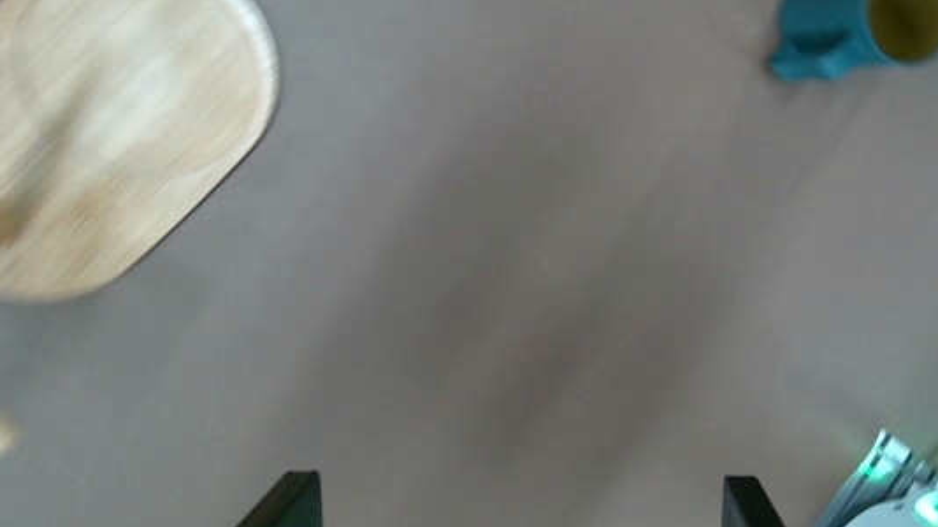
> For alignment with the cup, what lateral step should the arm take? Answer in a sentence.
It's 19.2 cm right.
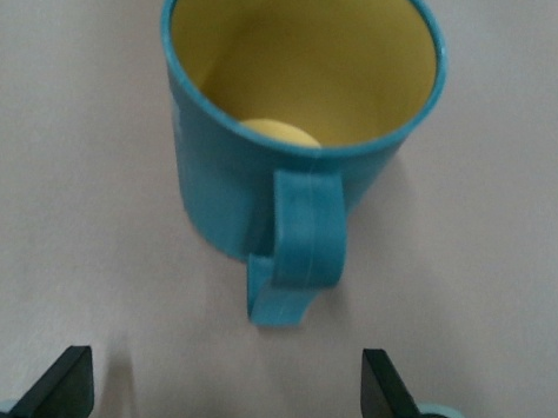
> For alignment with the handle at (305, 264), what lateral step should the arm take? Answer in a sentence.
It's 2.2 cm right.
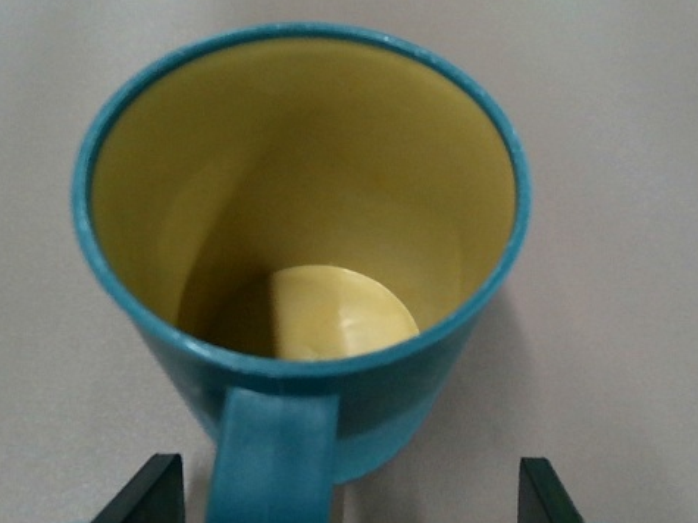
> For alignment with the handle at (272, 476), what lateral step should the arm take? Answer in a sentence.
It's 0.7 cm left.
